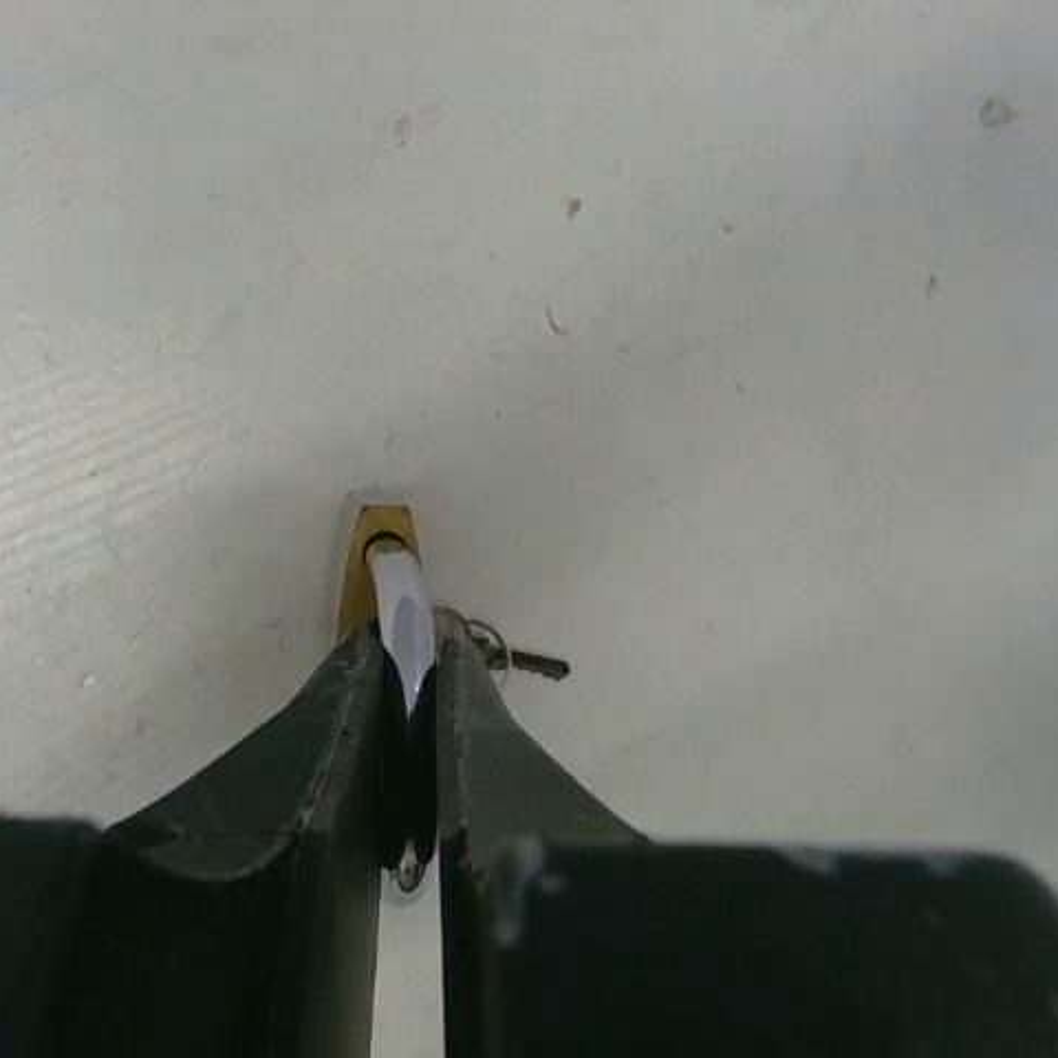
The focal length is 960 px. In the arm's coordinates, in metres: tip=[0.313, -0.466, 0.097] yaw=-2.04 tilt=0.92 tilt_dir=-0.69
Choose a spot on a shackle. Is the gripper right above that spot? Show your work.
Shackle: at (402, 607)
Going straight down, the gripper lands at: (340, 614)
Error right in the image ≈ -0.006 m (measured parallel to the ground, though from here the point appears right of the landing spot)
Error up in the image ≈ 0.007 m
Image right, in the arm's axes = (cos(yaw), sin(yaw)) = (cos(-2.04), sin(-2.04)) = (-0.452, -0.892)
Image up, in the arm's axes = (-sin(yaw), cos(yaw)) = (0.892, -0.452)
Move = error right × image right + error up × image up = -0.006 × (-0.452, -0.892) + 0.007 × (0.892, -0.452) = (0.009, 0.002) m
Target = tip + move = (0.313, -0.466) + (0.009, 0.002) = (0.322, -0.464) m
Distance to move = √(0.009² + 0.002²) = 0.009 m
Lined up (within 0.02 m)? 0.009 < 0.02, so yes
